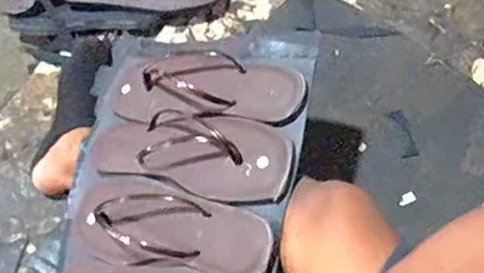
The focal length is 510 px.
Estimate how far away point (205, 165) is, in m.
0.559
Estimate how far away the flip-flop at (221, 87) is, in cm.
61.3
